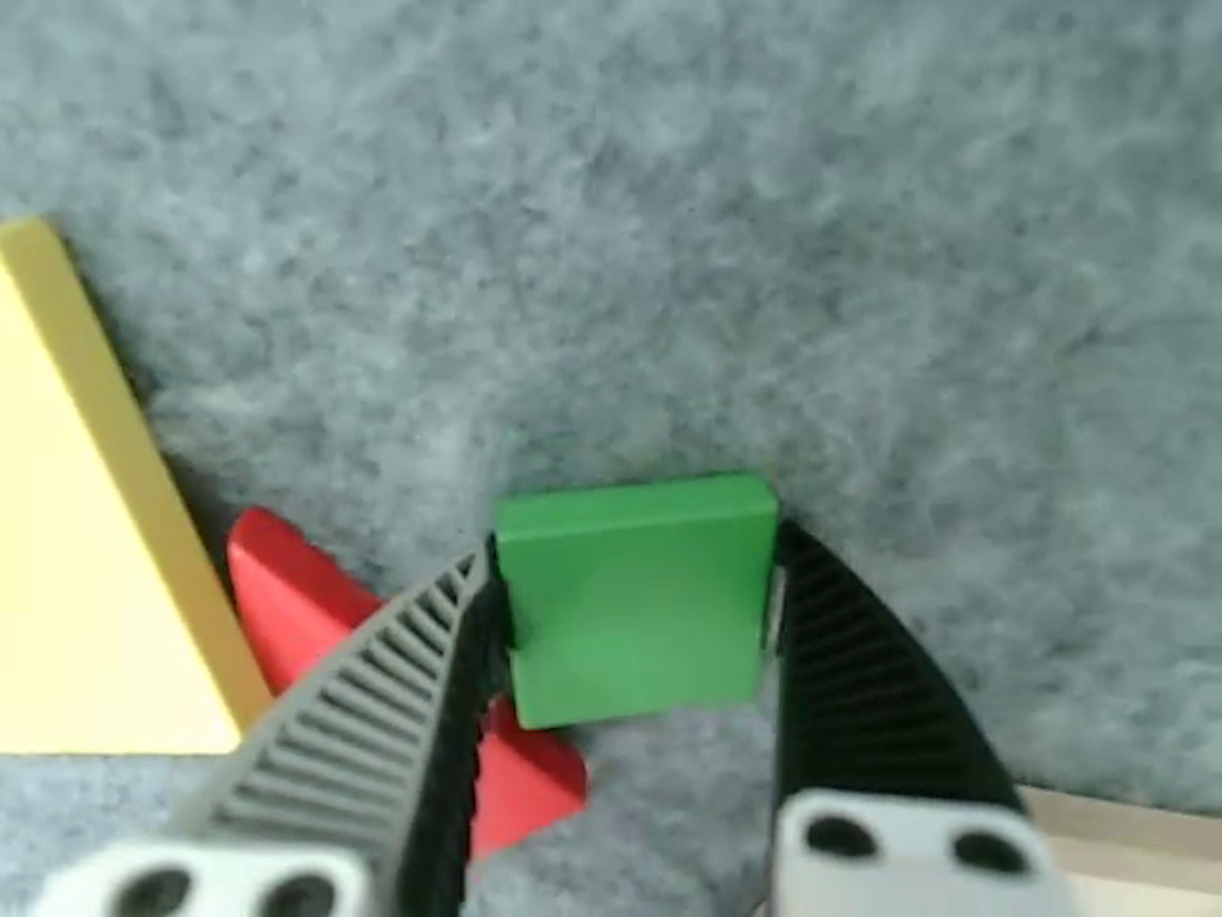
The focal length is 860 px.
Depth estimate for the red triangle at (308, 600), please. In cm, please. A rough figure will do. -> From the viewpoint of this photo, the red triangle at (308, 600) is 12 cm away.
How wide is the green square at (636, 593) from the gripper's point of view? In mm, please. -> For the green square at (636, 593), the width is 35 mm.
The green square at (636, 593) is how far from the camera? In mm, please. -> The green square at (636, 593) sits 112 mm from the camera.
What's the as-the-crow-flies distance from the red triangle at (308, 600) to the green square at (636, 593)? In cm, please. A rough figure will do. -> Measured in 3D, the distance from the red triangle at (308, 600) to the green square at (636, 593) is 4 cm.
